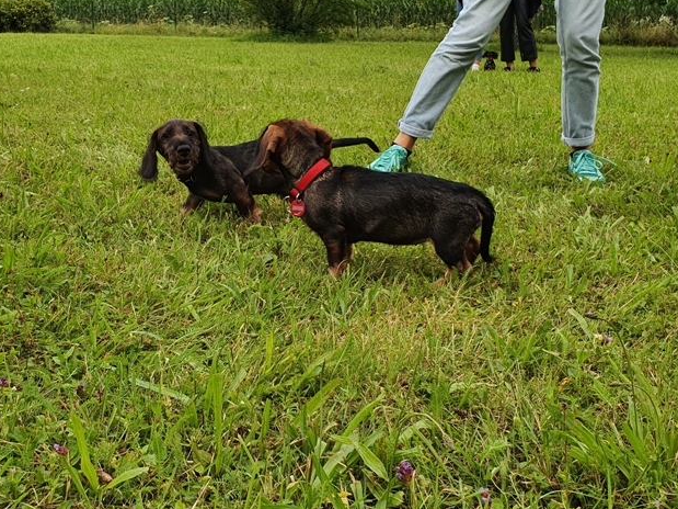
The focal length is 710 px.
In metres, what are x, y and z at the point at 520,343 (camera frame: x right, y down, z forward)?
(0.60, 0.30, 2.37)

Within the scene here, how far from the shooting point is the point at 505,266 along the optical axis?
304cm

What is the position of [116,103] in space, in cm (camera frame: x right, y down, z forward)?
(-210, -142, 672)

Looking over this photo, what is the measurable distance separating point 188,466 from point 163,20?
107 ft

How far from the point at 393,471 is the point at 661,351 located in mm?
1107

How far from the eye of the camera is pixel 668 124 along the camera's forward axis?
6.36 meters

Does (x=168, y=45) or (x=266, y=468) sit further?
(x=168, y=45)

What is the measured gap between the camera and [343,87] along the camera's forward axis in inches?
344

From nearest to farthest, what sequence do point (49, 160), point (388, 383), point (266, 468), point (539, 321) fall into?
point (266, 468), point (388, 383), point (539, 321), point (49, 160)

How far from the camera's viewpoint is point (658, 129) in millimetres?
6032

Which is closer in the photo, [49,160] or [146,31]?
[49,160]

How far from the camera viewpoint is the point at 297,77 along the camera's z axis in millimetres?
9893

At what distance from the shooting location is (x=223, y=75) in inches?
389

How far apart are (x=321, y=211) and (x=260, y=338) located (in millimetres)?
757

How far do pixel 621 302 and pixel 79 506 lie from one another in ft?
6.63

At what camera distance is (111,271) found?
115 inches

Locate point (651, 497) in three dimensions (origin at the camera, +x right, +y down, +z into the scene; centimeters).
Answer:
(74, 57, 169)

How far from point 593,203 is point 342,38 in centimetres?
2231

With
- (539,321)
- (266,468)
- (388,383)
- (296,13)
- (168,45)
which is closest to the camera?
(266,468)

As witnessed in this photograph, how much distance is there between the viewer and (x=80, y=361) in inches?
88.9

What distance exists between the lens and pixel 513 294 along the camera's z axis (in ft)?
9.29

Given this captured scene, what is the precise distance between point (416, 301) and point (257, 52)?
14.4 metres

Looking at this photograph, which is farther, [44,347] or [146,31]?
[146,31]
